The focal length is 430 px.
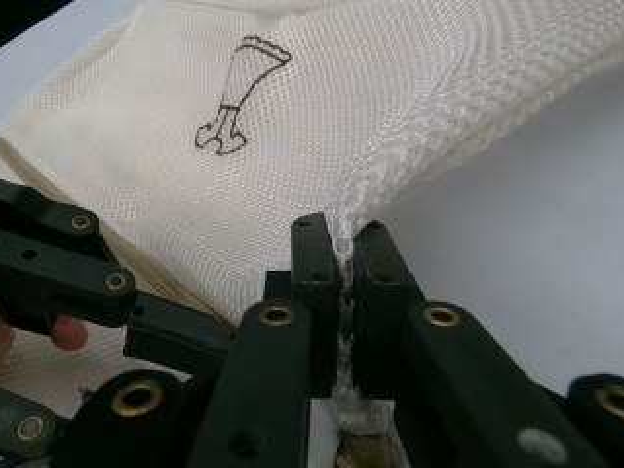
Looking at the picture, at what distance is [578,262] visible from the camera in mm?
167

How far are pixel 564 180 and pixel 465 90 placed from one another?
0.095m

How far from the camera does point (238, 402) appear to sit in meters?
0.054

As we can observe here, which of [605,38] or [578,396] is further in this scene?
[605,38]

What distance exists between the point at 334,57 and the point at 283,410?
207 mm

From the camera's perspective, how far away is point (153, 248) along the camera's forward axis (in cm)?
21.4

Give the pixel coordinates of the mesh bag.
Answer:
[178, 184]

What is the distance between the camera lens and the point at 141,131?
272mm

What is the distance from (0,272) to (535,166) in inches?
8.48

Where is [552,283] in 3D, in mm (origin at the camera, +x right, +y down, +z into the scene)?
(92, 19, 165)

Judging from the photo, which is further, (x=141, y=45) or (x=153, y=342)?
(x=141, y=45)

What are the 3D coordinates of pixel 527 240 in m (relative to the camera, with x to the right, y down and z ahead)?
(0.089, 0.003, 0.178)

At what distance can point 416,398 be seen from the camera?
0.236 ft

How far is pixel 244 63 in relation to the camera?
0.255 meters

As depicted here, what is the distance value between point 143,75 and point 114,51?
0.044m

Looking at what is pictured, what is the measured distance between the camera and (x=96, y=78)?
0.311m

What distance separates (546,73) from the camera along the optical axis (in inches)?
4.99

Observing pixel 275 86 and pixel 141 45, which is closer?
pixel 275 86
